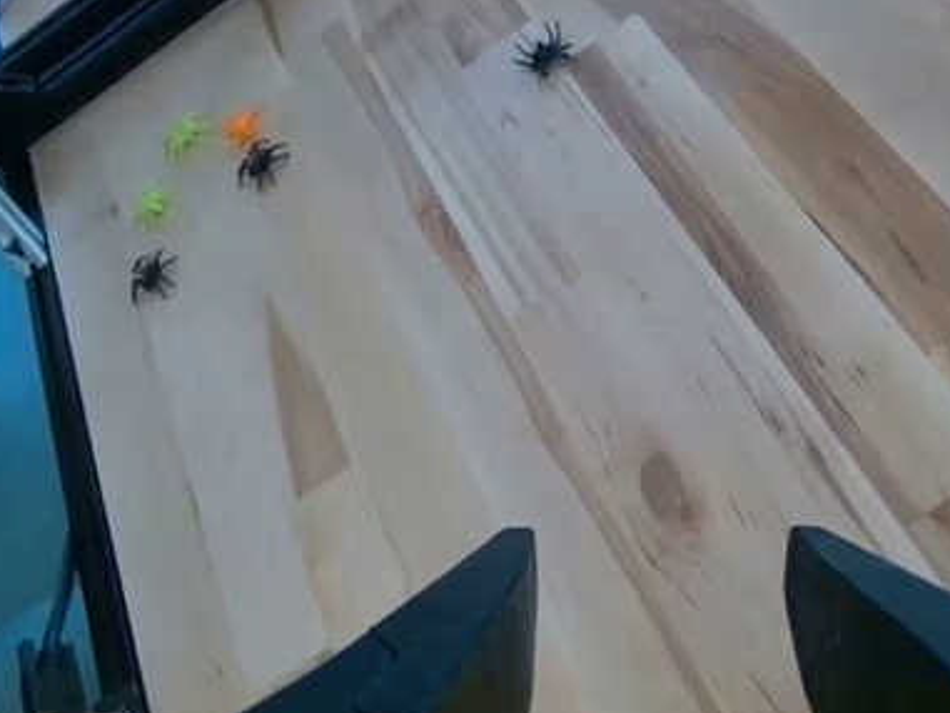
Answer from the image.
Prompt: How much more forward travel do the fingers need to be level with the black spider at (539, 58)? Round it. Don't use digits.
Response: thirty-six centimetres

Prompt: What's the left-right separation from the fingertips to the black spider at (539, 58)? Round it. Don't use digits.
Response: left: four centimetres

